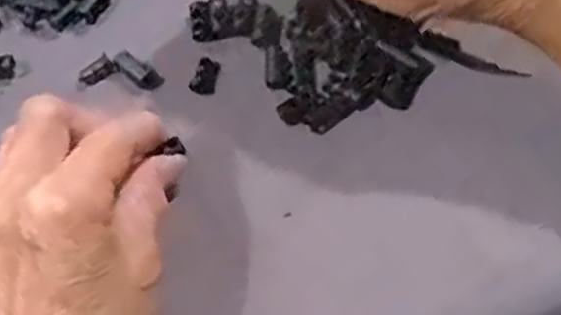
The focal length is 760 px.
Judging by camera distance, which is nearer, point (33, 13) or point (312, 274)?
point (312, 274)

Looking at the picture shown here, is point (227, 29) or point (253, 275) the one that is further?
point (227, 29)

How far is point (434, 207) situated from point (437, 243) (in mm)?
15

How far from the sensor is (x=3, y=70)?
1.164 feet

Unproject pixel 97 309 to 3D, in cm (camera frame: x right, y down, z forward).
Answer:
(-6.2, 5.2, 25.5)

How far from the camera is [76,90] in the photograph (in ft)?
1.153

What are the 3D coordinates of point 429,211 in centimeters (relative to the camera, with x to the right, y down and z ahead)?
(6.4, 2.4, 33.3)

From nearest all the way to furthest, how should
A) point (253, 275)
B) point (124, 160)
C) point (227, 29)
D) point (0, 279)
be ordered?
point (0, 279)
point (124, 160)
point (253, 275)
point (227, 29)

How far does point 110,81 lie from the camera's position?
35.4 cm

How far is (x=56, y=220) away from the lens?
0.252 metres

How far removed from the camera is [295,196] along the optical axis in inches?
13.03

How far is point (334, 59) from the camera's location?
354mm

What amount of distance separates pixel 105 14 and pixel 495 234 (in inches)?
8.14

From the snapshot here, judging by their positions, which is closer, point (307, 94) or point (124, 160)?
point (124, 160)

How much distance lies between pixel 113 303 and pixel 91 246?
0.071 feet

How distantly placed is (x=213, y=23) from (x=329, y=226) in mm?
110

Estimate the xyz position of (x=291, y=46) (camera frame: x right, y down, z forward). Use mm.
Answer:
(5, -50, 353)

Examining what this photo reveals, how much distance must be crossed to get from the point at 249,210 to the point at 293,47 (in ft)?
0.261

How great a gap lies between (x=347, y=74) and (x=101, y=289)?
155mm

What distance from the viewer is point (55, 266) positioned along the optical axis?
249mm

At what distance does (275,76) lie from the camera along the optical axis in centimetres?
34.7

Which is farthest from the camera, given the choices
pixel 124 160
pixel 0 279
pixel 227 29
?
pixel 227 29

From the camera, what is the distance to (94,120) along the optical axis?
29.9 cm
